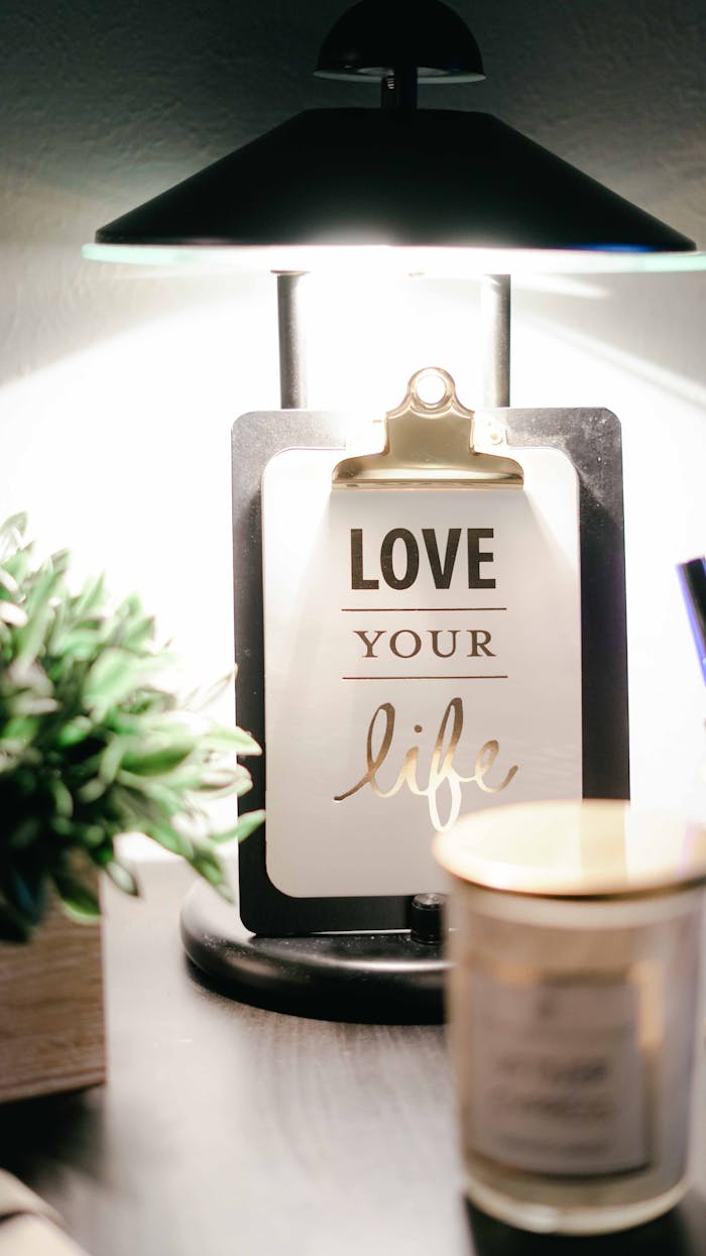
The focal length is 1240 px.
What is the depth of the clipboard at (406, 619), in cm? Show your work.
Opposite edges: (406, 390), (406, 929)
Actual span ≈ 29.5 cm
Apparent span = 929 - 390 = 539 px
Depth = focal length · actual span / apparent span = 1240 · 29.5 / 539 = 67.9 cm
